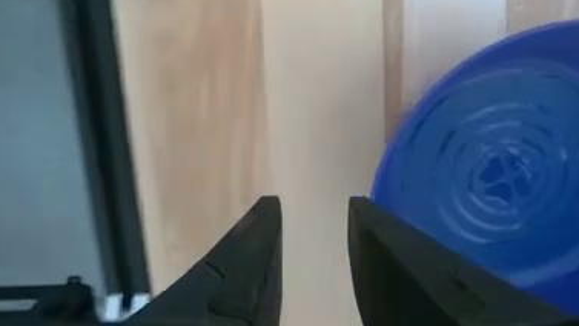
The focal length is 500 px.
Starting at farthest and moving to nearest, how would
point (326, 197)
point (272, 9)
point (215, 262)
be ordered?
point (326, 197) > point (272, 9) > point (215, 262)

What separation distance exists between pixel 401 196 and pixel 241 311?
0.336 feet

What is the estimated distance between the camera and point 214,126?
0.186 meters

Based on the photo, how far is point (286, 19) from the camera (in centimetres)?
17.4

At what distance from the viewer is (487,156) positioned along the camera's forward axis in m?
0.158

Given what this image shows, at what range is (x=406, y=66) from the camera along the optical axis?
0.178 m

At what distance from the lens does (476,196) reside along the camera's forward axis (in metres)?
0.163

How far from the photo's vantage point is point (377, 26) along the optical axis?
17.4 cm

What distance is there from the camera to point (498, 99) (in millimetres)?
151

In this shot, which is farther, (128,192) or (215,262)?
(128,192)

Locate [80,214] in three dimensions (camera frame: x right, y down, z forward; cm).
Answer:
(-8.4, 2.0, 19.7)

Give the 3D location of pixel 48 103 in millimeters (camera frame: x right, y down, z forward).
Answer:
(-92, -22, 184)

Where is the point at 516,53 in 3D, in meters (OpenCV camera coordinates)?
(0.064, -0.031, 0.142)

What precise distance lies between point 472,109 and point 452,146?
13 mm

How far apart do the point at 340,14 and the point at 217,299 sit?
13.1 centimetres

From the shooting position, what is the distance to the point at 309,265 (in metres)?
0.203

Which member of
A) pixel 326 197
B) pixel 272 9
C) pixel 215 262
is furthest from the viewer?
pixel 326 197

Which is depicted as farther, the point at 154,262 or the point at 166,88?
the point at 154,262

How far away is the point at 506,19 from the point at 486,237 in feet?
0.246

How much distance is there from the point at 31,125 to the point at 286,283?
118 millimetres

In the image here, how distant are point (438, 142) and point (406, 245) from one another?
0.259 feet

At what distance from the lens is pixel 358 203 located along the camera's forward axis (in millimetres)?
105

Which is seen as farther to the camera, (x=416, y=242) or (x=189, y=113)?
(x=189, y=113)
